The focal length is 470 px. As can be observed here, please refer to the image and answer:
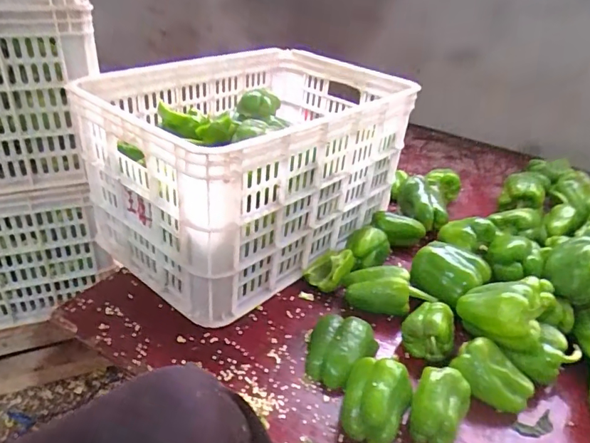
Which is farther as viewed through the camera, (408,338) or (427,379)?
(408,338)

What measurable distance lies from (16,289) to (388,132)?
29.29 inches

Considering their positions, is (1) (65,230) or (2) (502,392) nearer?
(2) (502,392)

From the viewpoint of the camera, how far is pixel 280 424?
567 mm

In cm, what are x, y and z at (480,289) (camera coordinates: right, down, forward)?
(26.7, 9.8, 67.3)

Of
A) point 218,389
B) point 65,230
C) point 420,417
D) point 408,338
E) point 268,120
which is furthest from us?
point 65,230

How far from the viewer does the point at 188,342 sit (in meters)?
0.665

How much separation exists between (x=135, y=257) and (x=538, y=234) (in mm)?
735

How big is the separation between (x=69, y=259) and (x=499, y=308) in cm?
75.4

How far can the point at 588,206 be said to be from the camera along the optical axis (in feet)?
2.787

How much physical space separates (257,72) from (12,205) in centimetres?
53.4

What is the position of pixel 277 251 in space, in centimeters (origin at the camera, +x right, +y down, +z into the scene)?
(-2.8, 4.7, 72.0)

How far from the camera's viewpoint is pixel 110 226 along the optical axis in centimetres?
78.4

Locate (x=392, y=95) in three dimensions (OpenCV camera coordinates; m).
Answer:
(0.177, -0.230, 0.846)

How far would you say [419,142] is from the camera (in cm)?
124.4

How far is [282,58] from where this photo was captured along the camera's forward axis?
0.928 m

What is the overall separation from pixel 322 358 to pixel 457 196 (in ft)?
1.794

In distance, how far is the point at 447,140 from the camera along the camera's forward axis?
1260 millimetres

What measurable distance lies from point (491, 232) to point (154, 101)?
24.36 inches

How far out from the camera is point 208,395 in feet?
1.368

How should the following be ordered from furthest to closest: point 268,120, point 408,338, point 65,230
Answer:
point 65,230
point 268,120
point 408,338

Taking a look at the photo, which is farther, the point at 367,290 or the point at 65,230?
the point at 65,230

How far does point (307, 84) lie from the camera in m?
1.010
